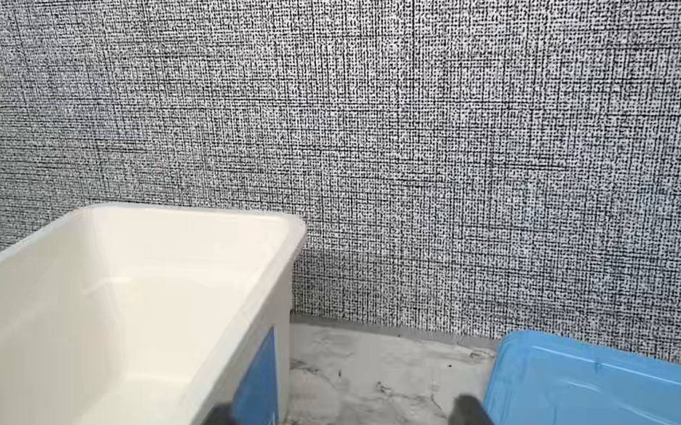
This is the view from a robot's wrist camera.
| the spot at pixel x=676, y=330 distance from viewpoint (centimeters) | 54 |
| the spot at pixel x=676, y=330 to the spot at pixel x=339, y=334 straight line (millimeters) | 357 |
